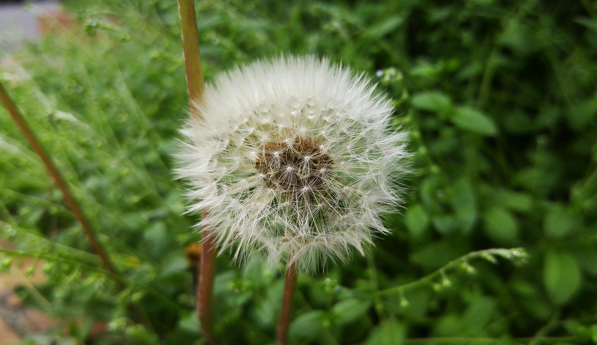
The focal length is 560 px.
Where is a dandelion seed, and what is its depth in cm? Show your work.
Location: (294, 161)
Edges: (184, 144), (398, 177)
Apparent span = √((398 − 184)² + (177 − 144)²) = 217 px
Physical span ≈ 4.6 cm
Depth = focal length × physical span ÷ apparent span = 560 × 4.6 ÷ 217 = 11.9 cm
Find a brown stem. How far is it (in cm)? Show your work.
Location: (206, 286)
Edges: (206, 231), (208, 341)
Apparent span = √((208 − 206)² + (341 − 231)²) = 110 px
Physical span ≈ 2.4 cm
Depth = focal length × physical span ÷ apparent span = 560 × 2.4 ÷ 110 = 12.2 cm
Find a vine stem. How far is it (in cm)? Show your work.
Location: (459, 264)
Edges: (377, 293), (522, 248)
Apparent span = √((522 − 377)² + (293 − 248)²) = 152 px
Physical span ≈ 3.5 cm
Depth = focal length × physical span ÷ apparent span = 560 × 3.5 ÷ 152 = 12.9 cm
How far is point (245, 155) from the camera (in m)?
0.12
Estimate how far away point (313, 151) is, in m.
0.12
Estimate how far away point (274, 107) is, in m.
0.12
